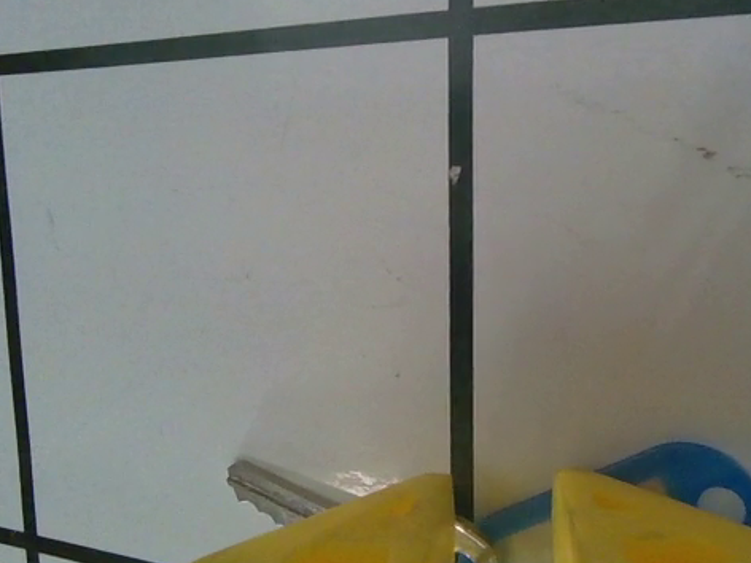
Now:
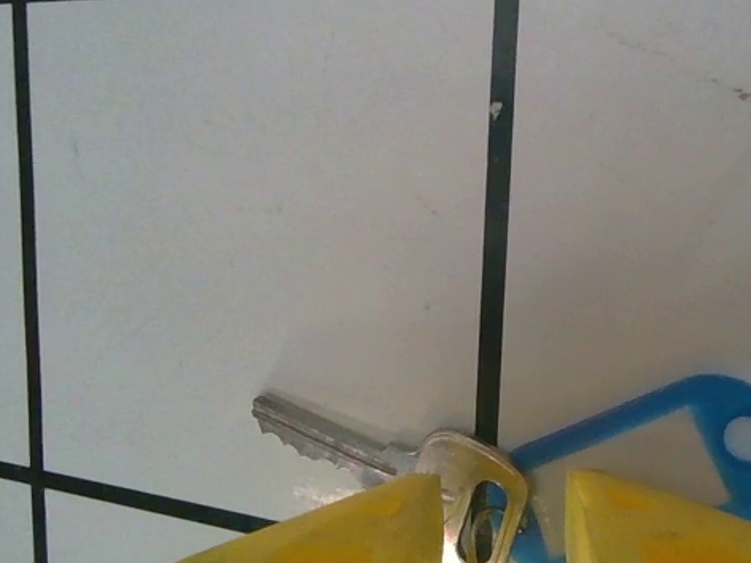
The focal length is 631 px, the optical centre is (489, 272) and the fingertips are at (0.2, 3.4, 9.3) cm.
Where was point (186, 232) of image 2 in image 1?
[159, 300]
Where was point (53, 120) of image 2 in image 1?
[28, 191]
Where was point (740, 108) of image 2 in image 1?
[705, 168]
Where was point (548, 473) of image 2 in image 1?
[521, 538]
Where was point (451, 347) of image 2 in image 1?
[421, 416]
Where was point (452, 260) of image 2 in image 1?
[419, 327]
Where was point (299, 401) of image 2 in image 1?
[274, 469]
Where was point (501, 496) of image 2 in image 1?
out of view
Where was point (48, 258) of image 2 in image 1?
[31, 327]
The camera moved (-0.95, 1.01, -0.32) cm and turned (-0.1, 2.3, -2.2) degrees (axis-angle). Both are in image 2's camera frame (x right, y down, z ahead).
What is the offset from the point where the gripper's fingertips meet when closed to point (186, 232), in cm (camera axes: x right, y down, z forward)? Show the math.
In image 1: (159, 300)
Lens distortion: small
With the camera's turn undone = (159, 300) rotated by (0.1, -2.3, 2.2) degrees = (125, 286)
Disparity in x = 125 − 186 = -61 px
Pixels from centre = 125 − 489 = -364 px
Depth = (focal length × move right − pixels from centre × move ahead) ÷ disparity = (631 × (-0.95) − (-364) × (-0.32)) ÷ (-61) = (-599.45 − 116.48) ÷ (-61) = -715.93 ÷ (-61) = 11.7 cm
Right of the camera = (x − centre x) × depth ÷ focal length = (186 − 489) × 11.7 ÷ 631 = -5.6 cm
Down from the camera = (y − centre y) × depth ÷ focal length = (232 − 272) × 11.7 ÷ 631 = -0.7 cm
Offset = (right, down, depth) − fingertips = (-5.6, -0.7, 11.7) − (0.2, 3.4, 9.3) = (-5.8, -4.1, 2.4) cm
Between the fingers? no
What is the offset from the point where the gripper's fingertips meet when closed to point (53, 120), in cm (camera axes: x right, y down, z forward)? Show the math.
In image 1: (28, 191)
Lens distortion: small
With the camera's turn undone = (28, 191) rotated by (0.1, -2.3, 2.2) degrees = (-9, 169)
Disparity in x = -9 − 53 = -62 px
Pixels from centre = -9 − 489 = -498 px
Depth = (focal length × move right − pixels from centre × move ahead) ÷ disparity = (631 × (-0.95) − (-498) × (-0.32)) ÷ (-62) = (-599.45 − 159.36) ÷ (-62) = -758.81 ÷ (-62) = 12.2 cm
Right of the camera ≈ -8.6 cm
Down from the camera ≈ -3.0 cm
Offset = (right, down, depth) − fingertips = (-8.6, -3.0, 12.2) − (0.2, 3.4, 9.3) = (-8.8, -6.4, 2.9) cm
Between the fingers? no
